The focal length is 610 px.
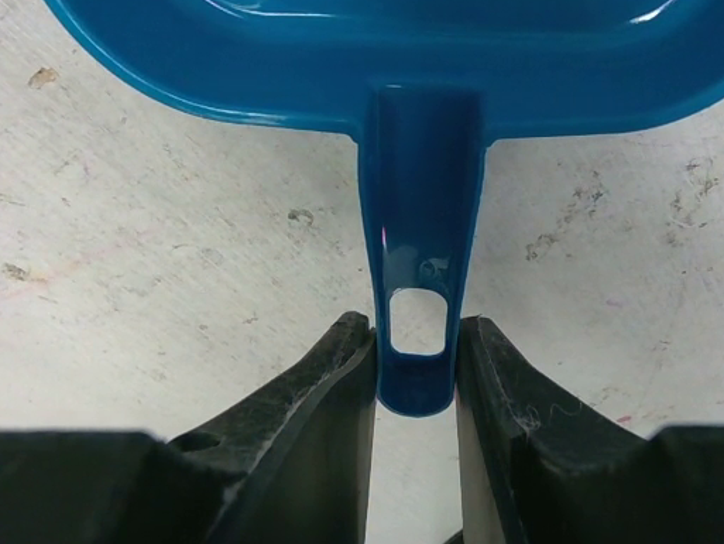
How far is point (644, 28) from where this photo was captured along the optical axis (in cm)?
10.3

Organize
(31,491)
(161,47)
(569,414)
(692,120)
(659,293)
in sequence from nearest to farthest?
1. (31,491)
2. (569,414)
3. (161,47)
4. (692,120)
5. (659,293)

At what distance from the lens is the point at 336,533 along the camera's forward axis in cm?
8.8

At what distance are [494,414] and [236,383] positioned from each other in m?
0.144

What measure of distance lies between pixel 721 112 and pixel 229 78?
10.7cm

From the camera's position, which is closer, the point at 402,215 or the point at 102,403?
the point at 402,215

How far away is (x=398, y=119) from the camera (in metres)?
0.104

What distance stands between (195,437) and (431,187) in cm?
5.9

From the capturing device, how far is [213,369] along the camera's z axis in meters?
0.209

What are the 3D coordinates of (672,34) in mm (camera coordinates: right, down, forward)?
(54, -41, 99)

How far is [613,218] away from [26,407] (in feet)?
0.676

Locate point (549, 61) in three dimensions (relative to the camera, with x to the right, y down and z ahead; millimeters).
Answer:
(33, -37, 104)

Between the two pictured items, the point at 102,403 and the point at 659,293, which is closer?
the point at 659,293

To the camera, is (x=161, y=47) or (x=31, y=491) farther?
(x=161, y=47)

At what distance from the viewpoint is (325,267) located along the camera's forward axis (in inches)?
6.78

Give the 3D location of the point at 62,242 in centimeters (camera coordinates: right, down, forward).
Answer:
(-7.8, -0.8, 16.9)

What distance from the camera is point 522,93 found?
0.098 m

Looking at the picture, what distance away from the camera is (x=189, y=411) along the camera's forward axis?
8.95 inches

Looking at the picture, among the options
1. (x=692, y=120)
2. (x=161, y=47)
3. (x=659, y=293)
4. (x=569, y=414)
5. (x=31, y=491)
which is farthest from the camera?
(x=659, y=293)

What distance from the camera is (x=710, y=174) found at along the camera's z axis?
0.143 meters

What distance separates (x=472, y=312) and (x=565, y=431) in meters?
0.110

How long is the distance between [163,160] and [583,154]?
0.099 meters

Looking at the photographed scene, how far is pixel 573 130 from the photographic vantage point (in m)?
0.093
